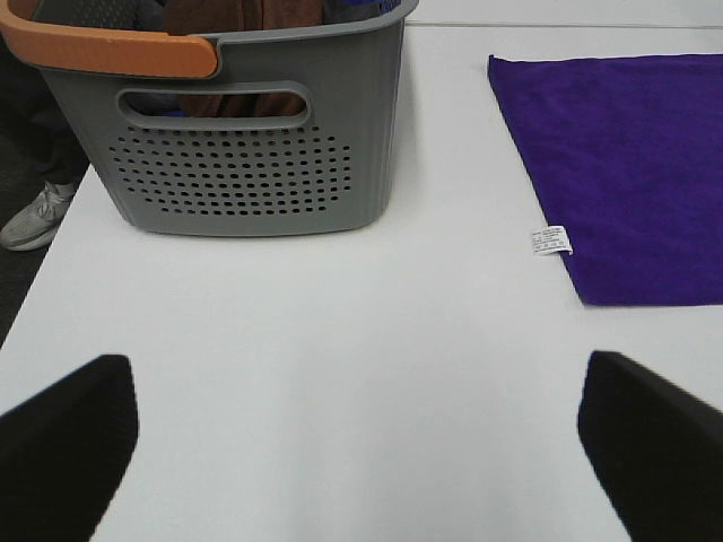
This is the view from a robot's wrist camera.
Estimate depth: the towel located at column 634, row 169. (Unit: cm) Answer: 51.6
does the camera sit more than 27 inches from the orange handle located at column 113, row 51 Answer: no
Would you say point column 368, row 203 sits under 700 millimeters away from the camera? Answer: yes
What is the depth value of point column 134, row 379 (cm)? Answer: 38.4
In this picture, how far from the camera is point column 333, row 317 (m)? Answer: 0.416
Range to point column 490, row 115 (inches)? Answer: 22.5
